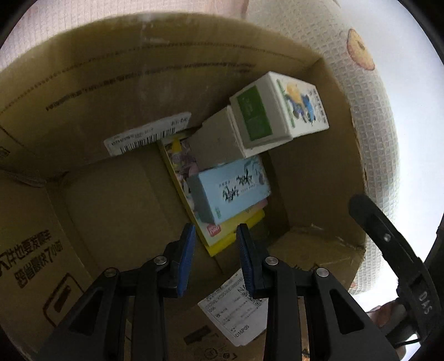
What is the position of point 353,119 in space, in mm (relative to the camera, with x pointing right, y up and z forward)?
(136, 68, 126)

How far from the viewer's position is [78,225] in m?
0.156

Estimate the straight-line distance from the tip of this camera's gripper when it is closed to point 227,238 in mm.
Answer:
122

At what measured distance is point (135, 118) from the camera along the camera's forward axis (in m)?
0.105

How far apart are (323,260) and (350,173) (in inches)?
4.11

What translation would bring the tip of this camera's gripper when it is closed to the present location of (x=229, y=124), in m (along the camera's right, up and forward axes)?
(0.008, 0.084, 0.003)

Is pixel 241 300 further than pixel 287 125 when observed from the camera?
Yes

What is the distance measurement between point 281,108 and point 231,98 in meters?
0.046

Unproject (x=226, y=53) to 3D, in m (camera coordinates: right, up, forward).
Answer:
(0.003, 0.080, 0.081)

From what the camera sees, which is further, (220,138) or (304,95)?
(220,138)

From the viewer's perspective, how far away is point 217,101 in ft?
0.450

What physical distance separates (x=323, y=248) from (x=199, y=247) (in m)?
0.171

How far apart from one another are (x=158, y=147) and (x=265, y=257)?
18.1 centimetres

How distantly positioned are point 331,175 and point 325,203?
1.51 inches

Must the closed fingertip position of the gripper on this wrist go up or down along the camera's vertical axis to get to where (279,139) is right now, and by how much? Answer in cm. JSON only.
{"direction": "up", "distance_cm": 6.5}

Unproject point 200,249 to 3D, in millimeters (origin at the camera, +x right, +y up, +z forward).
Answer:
(-30, -94, 236)

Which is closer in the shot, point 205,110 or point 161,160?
point 205,110

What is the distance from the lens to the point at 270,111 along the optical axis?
0.329 ft

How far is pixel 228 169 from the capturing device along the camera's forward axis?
18.6 cm

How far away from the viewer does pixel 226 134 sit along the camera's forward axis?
14.2cm

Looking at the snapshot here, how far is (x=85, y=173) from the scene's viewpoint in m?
0.162

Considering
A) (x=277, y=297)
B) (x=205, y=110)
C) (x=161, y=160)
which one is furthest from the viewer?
(x=161, y=160)

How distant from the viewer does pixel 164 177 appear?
211 mm

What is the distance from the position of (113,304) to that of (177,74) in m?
0.121

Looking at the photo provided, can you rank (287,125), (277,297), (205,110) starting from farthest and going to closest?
(205,110) → (287,125) → (277,297)

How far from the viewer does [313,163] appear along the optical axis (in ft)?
0.601

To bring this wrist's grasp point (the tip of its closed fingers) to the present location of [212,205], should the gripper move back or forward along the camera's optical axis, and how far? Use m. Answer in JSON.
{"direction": "forward", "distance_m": 0.044}
